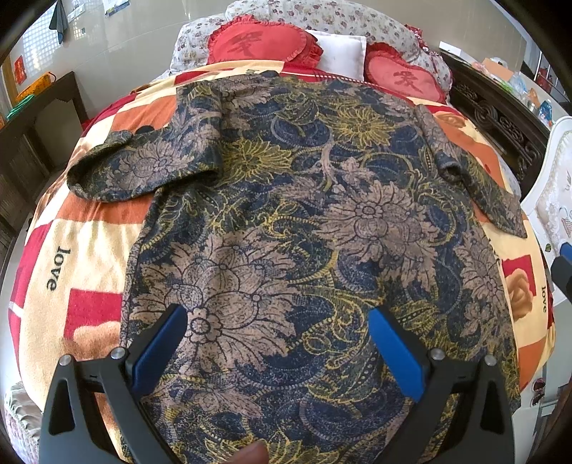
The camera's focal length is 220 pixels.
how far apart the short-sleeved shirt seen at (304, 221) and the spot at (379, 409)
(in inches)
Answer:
7.0
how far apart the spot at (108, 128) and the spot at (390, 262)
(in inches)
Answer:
19.5
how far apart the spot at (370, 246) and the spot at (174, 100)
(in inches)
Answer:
14.6
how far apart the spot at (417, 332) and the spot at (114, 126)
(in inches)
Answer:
20.9
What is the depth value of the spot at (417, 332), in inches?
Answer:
5.8
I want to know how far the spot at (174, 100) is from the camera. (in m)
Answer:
0.286
